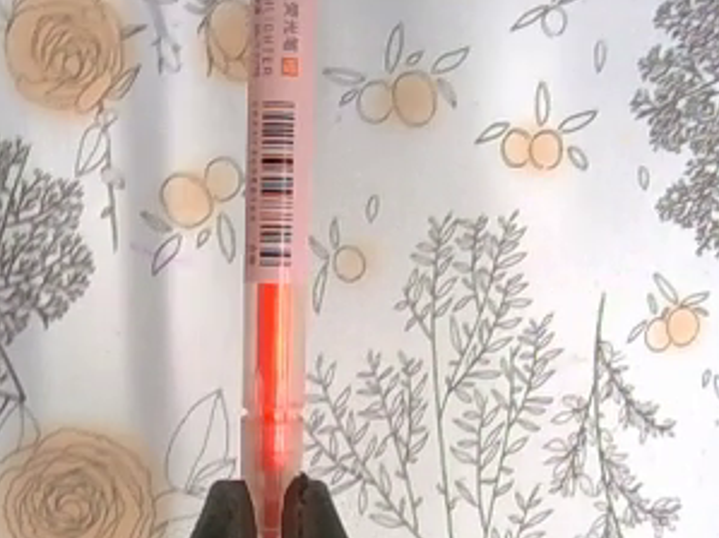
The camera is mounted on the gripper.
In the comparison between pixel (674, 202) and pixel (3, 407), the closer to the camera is pixel (3, 407).
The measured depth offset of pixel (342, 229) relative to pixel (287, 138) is 9.0 cm.
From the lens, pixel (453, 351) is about 24.1 cm away.
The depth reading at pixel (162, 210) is 22.0 cm.
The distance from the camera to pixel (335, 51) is 23.2 cm.
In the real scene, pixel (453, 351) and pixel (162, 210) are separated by 8.0 cm, point to point.
